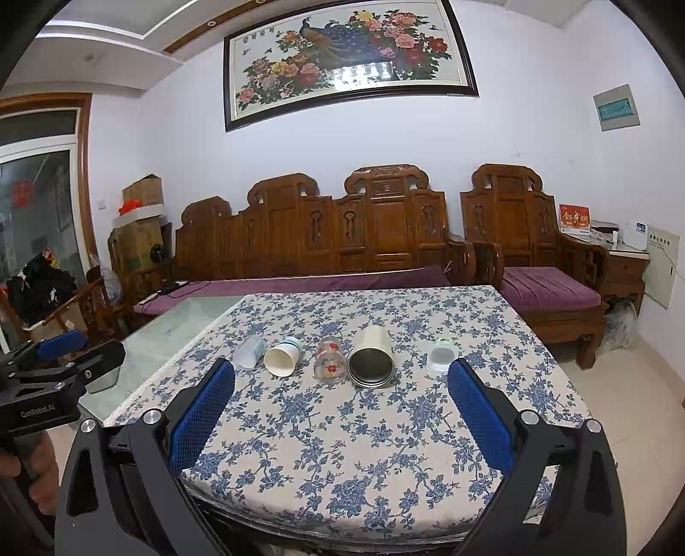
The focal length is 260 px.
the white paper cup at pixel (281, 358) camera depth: 54.0cm.
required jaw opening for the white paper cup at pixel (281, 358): 6.8cm.
